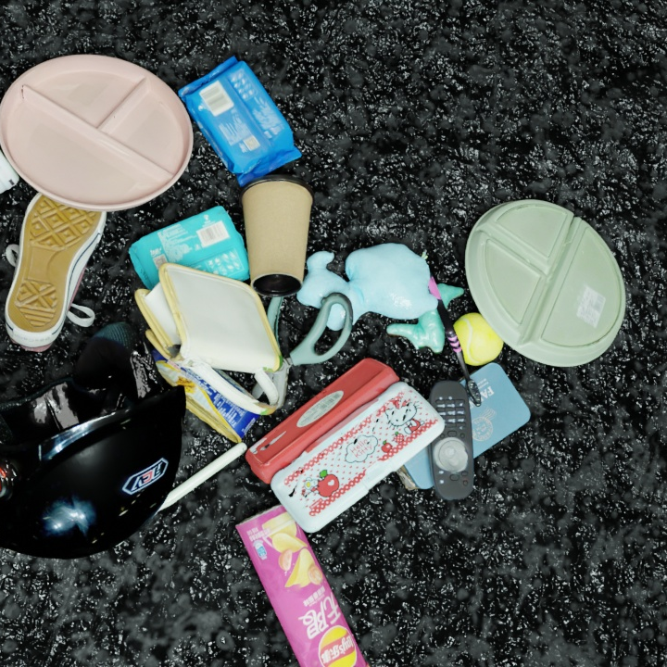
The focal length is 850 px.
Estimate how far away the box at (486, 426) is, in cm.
102.8
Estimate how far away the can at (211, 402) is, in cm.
99.3
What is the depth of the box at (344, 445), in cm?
97.1
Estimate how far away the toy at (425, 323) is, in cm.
106.6
